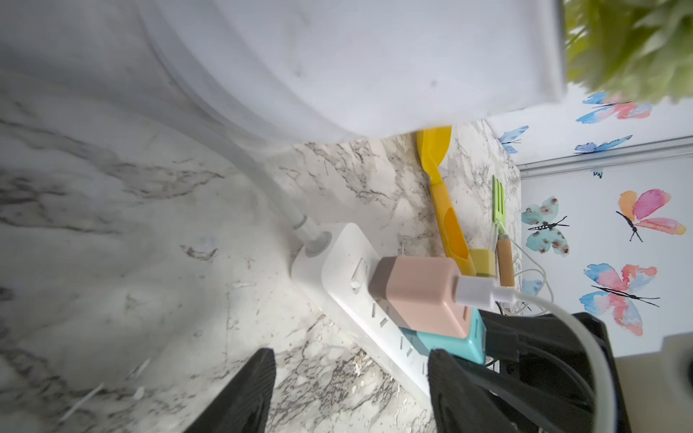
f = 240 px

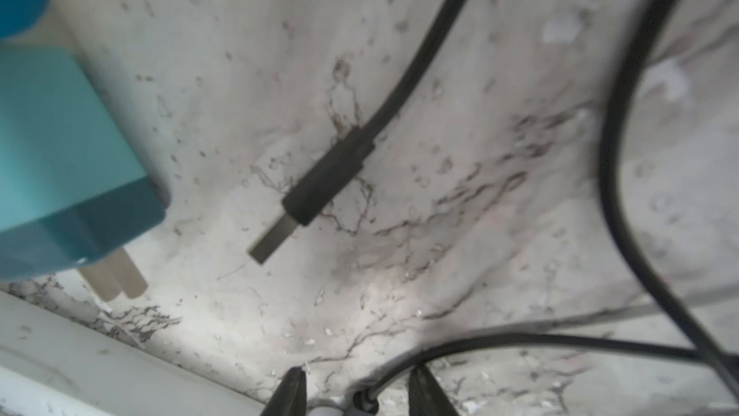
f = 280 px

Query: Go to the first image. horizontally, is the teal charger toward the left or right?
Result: right
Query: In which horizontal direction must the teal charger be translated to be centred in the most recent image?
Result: right
